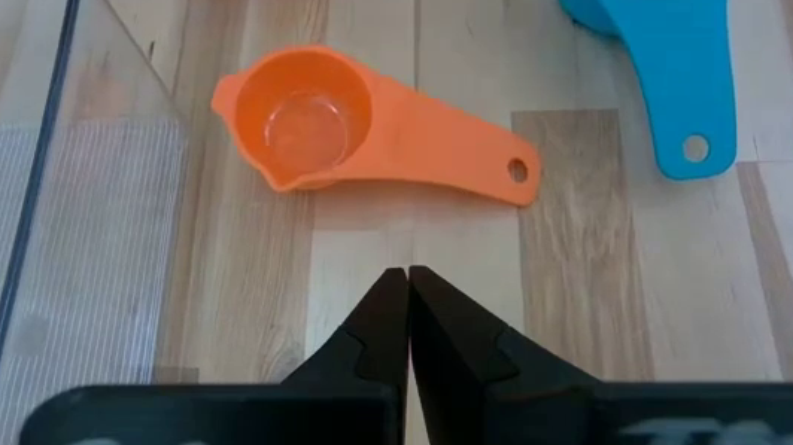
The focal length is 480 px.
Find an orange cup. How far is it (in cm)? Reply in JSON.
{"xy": [328, 122], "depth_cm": 21.8}
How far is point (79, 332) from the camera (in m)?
0.206
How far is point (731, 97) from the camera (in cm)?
17.6
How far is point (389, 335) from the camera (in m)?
0.071
